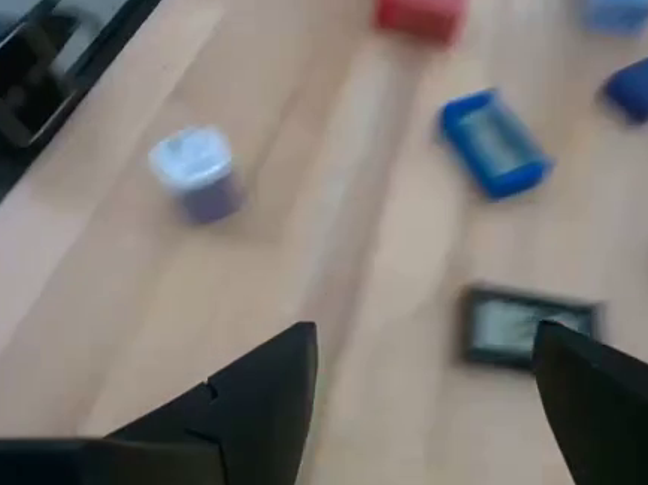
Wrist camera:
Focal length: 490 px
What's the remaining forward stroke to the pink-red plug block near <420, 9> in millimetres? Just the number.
242
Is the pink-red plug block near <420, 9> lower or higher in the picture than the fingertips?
higher
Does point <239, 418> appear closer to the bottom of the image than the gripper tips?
yep
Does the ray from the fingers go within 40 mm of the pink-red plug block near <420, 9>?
nope
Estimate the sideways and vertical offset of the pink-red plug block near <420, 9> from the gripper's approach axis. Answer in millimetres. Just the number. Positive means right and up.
16, 95
